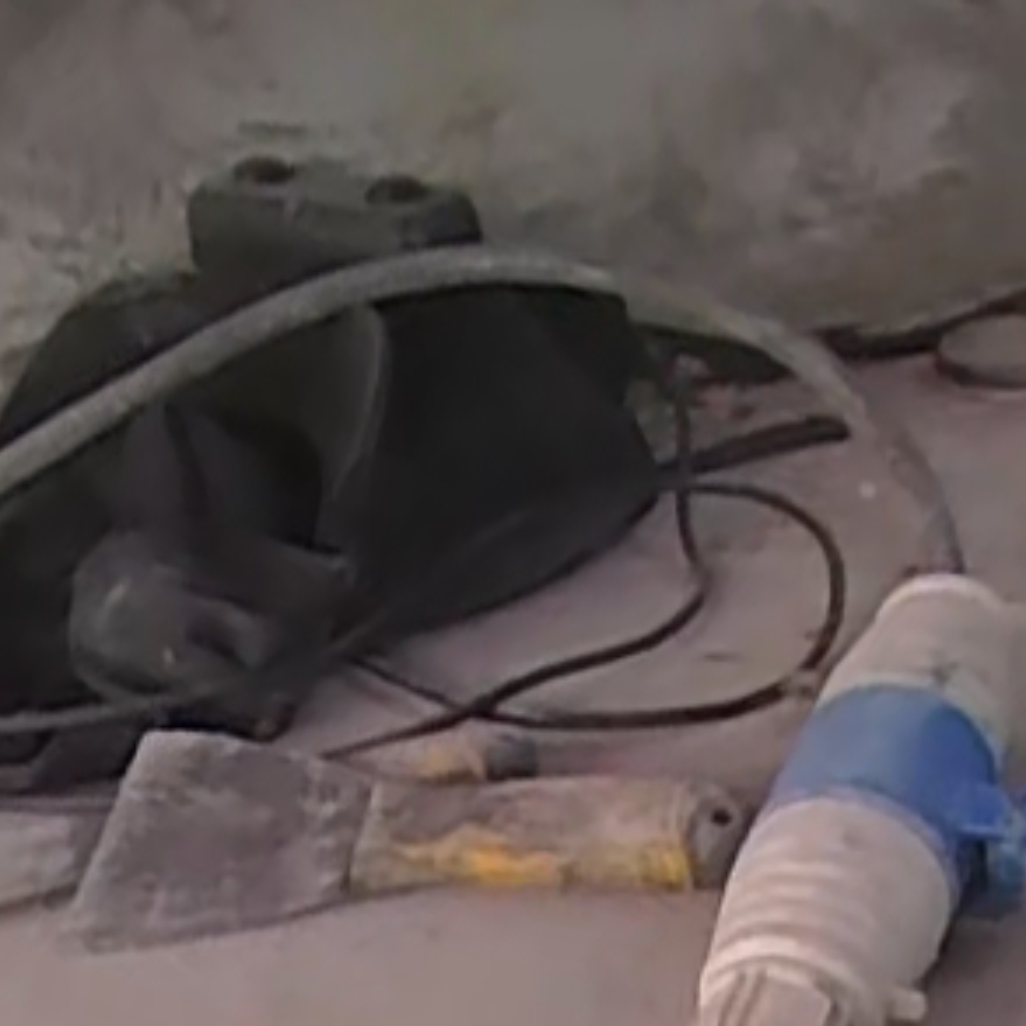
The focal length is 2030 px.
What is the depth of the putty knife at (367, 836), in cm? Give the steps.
Opposite edges: (83, 877), (746, 807)
True size across the line of sight ≈ 17.5 cm
Size in the image = √((746 - 83)² + (877 - 807)²) = 667 px
Depth = focal length · true size / size in the image = 2030 · 17.5 / 667 = 53.3 cm
